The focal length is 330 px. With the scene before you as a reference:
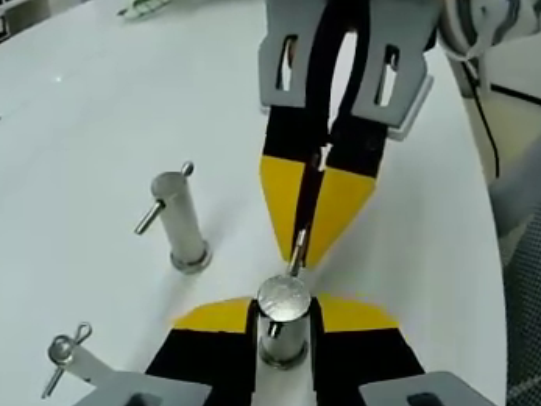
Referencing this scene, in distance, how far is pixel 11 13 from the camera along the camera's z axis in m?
2.180

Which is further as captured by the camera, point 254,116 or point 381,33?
point 254,116

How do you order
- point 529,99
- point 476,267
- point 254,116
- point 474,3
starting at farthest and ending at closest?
point 529,99
point 254,116
point 476,267
point 474,3

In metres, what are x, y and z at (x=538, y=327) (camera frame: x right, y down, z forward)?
(0.184, 0.096, 0.163)

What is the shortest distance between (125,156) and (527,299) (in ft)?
1.168

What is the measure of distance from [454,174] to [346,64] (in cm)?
23.5

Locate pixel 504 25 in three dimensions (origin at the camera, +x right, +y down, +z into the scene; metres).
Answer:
(0.152, -0.107, 0.150)

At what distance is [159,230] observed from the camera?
223mm

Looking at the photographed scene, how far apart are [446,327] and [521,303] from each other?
8.8 centimetres

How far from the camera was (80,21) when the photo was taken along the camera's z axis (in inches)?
27.59

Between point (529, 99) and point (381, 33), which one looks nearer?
point (381, 33)

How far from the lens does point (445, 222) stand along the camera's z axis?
0.223m

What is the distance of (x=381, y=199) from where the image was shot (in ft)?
0.793

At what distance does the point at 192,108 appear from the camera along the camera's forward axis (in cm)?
33.5

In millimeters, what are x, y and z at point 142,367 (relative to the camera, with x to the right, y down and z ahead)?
(-69, 92, 155)

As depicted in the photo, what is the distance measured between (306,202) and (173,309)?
0.104m

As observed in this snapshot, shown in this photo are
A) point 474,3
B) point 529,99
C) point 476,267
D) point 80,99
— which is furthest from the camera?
point 529,99

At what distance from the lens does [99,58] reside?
1.524 feet

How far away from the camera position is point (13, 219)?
0.223m

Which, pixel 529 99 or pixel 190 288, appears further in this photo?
pixel 529 99

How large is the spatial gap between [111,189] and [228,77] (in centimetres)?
21.6

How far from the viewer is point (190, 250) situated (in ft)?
0.625

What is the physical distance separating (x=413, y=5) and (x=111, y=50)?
54.2 cm
